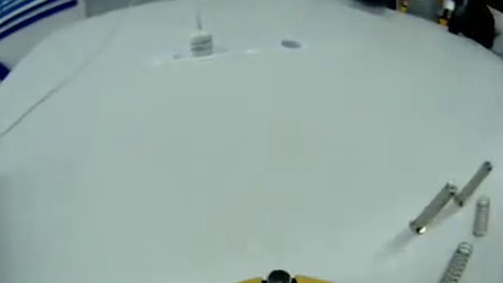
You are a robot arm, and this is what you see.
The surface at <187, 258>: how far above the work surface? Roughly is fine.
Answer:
About 0.00 m.
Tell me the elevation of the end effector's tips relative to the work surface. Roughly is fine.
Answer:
About 0.05 m.
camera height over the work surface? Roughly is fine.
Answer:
About 0.17 m.
